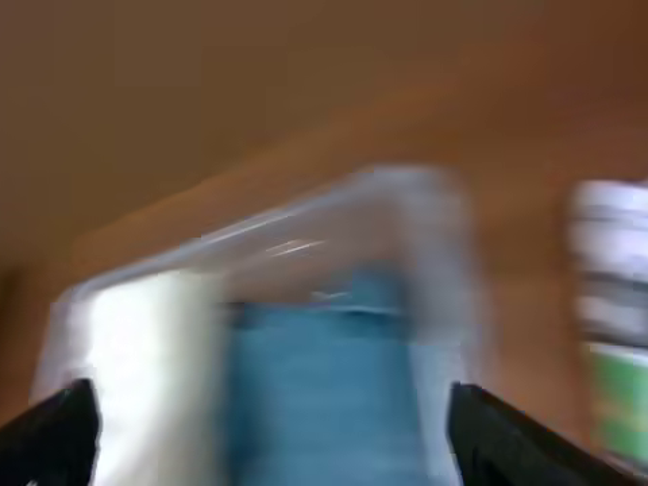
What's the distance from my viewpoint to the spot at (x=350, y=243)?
around 0.437 metres
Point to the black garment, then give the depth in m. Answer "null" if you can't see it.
null
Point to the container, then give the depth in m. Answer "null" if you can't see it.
(x=423, y=203), 0.413 metres
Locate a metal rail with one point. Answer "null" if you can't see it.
null
